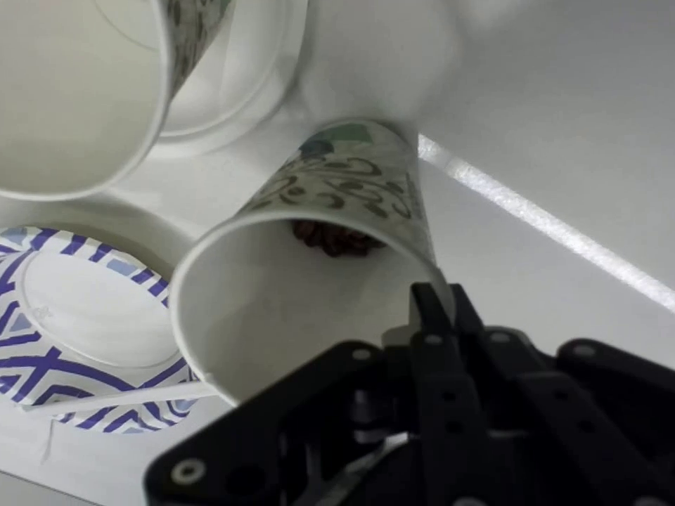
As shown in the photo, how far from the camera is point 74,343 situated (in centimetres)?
33.3

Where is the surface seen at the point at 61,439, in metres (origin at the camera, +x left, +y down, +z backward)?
(0.212, 0.144, -0.400)

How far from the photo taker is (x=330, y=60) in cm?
22.3

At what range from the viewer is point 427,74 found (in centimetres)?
22.2

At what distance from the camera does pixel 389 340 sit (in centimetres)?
14.0

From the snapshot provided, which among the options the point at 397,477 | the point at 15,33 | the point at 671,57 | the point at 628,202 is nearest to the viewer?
the point at 397,477

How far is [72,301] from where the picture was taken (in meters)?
0.31

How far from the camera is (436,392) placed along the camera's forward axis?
0.10 metres

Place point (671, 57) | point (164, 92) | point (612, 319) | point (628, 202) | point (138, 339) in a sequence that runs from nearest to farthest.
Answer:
point (164, 92) < point (671, 57) < point (628, 202) < point (612, 319) < point (138, 339)

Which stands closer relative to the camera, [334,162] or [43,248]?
[334,162]

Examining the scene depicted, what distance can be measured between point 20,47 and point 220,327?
11.2cm

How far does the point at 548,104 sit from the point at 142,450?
0.37 m

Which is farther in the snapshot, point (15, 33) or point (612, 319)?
point (612, 319)

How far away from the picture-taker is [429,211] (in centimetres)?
25.8

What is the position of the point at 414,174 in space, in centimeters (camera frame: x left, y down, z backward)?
(-3.1, -3.2, -20.9)

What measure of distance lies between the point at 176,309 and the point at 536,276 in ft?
0.64

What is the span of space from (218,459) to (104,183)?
78mm

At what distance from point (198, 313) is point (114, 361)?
20.7 cm

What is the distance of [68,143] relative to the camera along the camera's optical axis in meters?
0.15

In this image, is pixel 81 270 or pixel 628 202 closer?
pixel 628 202

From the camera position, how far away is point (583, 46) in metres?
0.21

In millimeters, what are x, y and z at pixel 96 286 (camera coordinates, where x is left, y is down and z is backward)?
(140, 19, -303)

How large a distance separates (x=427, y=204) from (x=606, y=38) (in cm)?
10.2
